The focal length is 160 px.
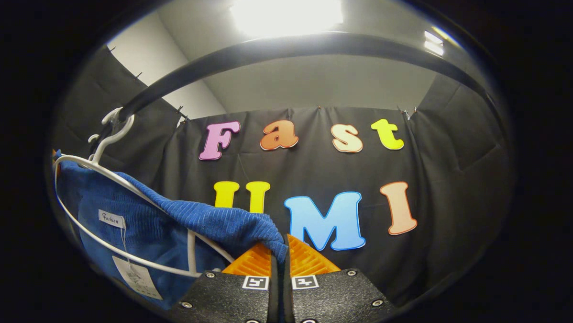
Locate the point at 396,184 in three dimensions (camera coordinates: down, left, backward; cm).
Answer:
(12.8, -55.5, -61.6)

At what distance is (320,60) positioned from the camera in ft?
5.162

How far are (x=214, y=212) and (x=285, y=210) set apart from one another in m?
0.605

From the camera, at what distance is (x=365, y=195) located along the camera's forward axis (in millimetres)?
639

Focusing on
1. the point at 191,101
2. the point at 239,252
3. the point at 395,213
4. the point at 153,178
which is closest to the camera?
the point at 239,252

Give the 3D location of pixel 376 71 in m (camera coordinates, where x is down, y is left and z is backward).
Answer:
(-1.463, -1.306, -1.537)

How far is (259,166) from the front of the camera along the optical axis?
835 millimetres

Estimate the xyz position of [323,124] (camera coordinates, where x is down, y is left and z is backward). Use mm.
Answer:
(-265, -235, -935)

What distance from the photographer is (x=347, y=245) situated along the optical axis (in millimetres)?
535

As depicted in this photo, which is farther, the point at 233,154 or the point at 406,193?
the point at 233,154

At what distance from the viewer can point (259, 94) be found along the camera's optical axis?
2.230 metres

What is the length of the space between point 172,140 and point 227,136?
0.512 m

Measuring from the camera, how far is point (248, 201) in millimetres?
733

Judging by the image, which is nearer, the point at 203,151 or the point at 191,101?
the point at 203,151

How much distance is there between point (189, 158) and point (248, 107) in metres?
1.951

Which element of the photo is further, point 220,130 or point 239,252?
point 220,130

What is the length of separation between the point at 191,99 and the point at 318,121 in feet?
6.545

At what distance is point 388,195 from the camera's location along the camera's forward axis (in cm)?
60.0

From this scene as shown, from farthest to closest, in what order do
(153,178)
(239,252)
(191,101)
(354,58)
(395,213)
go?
(191,101), (354,58), (153,178), (395,213), (239,252)

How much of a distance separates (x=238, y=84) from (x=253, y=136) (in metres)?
1.668

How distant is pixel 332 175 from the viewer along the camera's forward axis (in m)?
0.733

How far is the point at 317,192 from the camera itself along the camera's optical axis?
2.294 feet

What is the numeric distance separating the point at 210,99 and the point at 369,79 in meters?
2.559
